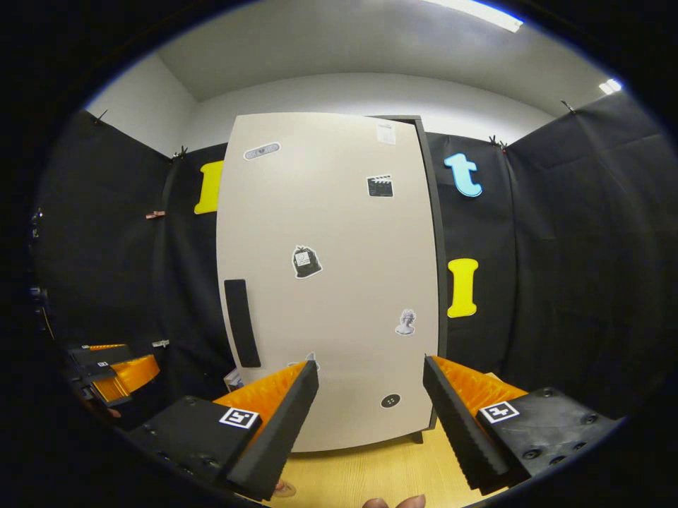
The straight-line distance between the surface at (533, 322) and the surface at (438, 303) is 94 centimeters.
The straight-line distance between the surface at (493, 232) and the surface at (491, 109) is 119 centimeters.
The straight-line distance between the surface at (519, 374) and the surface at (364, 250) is 130 centimeters.
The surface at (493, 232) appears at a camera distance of 96 centimeters.
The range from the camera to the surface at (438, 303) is 37 centimeters.
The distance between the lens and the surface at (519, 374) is 77 centimeters.
